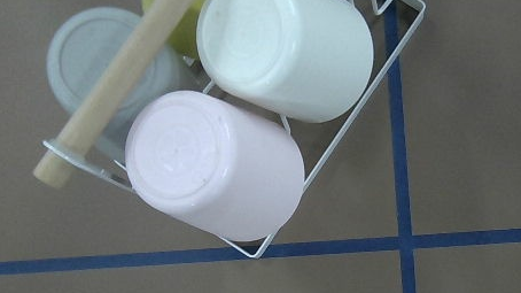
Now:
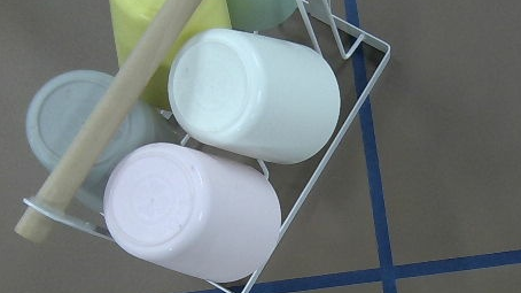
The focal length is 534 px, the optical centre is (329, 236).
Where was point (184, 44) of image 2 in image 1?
out of view
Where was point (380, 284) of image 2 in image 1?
[397, 253]
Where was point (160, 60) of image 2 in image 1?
[190, 1]
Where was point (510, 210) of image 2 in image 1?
out of view
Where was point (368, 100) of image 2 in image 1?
[398, 61]
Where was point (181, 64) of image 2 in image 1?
[212, 8]
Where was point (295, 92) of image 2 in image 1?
[330, 46]
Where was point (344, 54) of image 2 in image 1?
[377, 10]
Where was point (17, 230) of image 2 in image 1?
[36, 174]
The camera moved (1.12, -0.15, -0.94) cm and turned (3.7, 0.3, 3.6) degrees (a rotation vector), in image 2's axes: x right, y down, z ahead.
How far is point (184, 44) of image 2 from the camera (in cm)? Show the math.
In image 1: out of view, so can't triangulate
Depth: about 26.9 cm
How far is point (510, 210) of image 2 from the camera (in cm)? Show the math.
In image 1: out of view, so can't triangulate
Depth: about 40.1 cm
